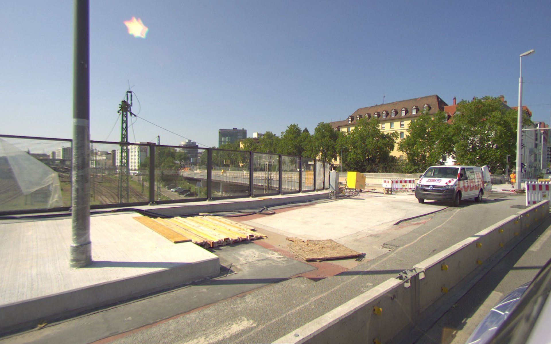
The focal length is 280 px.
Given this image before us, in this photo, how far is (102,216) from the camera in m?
6.82

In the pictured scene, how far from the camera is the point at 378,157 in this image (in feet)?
244

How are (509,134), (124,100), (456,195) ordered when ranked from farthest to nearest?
(509,134), (124,100), (456,195)

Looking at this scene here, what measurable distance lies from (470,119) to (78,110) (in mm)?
68518

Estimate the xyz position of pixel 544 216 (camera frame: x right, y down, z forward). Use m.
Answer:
(8.51, 1.45, 8.88)

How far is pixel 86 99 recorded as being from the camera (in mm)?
3786

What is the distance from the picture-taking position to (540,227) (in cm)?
761

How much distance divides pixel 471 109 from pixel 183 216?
6174 cm

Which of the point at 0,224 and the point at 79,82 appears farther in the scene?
the point at 0,224

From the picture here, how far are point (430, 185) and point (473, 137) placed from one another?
58.1 meters

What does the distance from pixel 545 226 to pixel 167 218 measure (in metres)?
10.4

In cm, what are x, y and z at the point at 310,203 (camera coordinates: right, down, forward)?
(165, 146, 1234)

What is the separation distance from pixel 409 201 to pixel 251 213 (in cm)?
977

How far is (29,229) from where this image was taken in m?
5.41

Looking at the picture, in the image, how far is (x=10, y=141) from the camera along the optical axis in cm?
673

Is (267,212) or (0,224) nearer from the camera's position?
(0,224)

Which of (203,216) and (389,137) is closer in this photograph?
(203,216)

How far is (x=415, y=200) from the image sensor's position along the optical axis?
15422mm

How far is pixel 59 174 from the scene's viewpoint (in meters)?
7.29

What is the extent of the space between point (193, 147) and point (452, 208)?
11.3 meters

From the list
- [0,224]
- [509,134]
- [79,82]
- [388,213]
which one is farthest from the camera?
[509,134]

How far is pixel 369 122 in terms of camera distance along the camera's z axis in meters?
78.4

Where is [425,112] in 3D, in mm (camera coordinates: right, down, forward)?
(35948, -12611, 66580)
